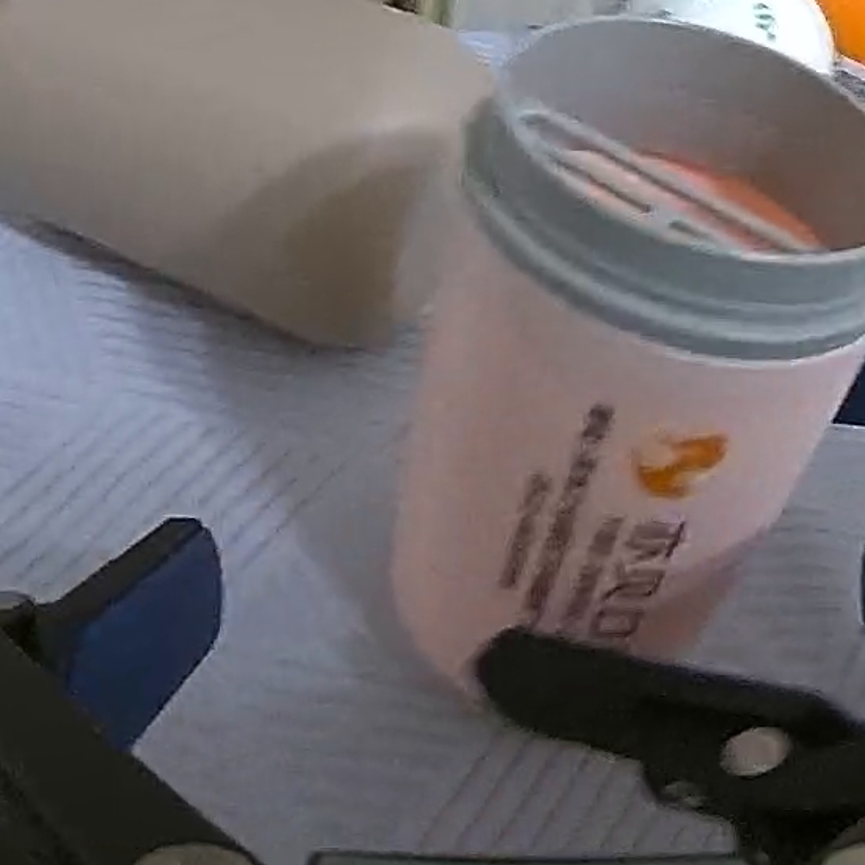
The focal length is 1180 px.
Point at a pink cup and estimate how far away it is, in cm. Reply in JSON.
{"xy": [675, 261], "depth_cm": 13.4}
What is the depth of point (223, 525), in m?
0.226
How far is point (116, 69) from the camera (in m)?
0.236
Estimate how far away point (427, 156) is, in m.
0.238
